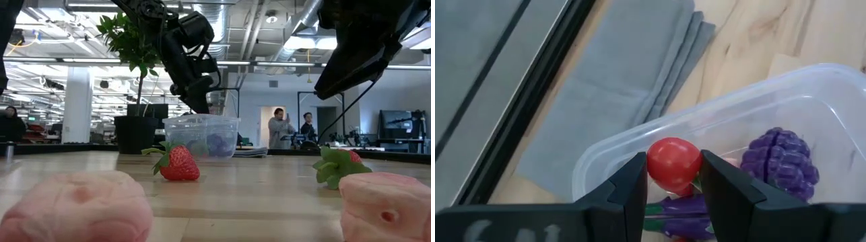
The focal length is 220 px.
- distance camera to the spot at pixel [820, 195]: 17.3 cm
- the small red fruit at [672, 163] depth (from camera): 10.2 cm
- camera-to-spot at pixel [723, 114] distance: 13.4 cm
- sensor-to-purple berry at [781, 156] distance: 14.5 cm
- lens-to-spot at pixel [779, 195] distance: 6.1 cm
